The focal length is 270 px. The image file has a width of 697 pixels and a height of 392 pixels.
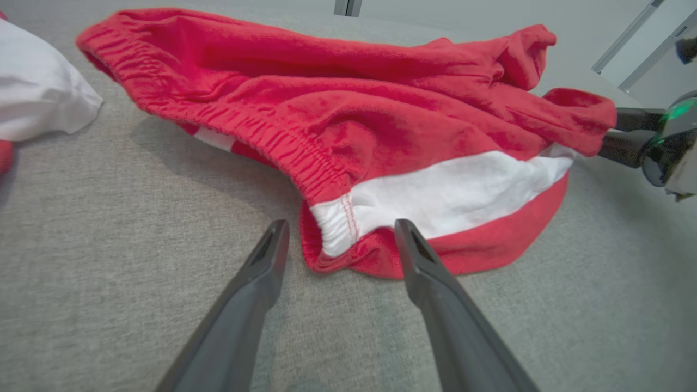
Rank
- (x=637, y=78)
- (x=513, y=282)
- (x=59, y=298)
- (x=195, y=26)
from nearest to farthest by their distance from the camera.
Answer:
(x=59, y=298) < (x=195, y=26) < (x=513, y=282) < (x=637, y=78)

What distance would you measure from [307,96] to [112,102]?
0.432 feet

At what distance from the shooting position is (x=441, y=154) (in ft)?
0.412

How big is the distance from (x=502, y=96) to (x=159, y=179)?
0.216 m

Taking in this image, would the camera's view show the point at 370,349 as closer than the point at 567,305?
Yes

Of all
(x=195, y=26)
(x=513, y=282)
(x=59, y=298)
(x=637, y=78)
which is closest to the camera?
(x=59, y=298)

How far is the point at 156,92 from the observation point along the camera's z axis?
108mm

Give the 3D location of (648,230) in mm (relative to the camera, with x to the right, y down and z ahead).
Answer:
(264, 19, 222)

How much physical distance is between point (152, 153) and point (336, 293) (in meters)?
0.121

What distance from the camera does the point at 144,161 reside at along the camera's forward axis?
0.134 metres

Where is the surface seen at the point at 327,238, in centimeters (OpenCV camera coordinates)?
(-0.8, 1.1, 10.0)

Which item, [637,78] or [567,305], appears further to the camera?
[637,78]

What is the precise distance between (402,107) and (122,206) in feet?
0.442

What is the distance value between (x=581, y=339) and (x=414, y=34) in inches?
14.50

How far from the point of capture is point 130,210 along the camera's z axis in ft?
0.393

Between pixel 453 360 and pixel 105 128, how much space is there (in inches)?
7.61

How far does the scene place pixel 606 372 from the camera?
14.1 centimetres

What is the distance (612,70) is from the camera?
0.998m

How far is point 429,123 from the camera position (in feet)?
0.385

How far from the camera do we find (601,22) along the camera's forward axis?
82.5 centimetres

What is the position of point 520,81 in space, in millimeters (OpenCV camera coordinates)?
(129, -95, 196)

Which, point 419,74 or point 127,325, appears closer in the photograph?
point 127,325

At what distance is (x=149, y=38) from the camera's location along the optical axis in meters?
0.111
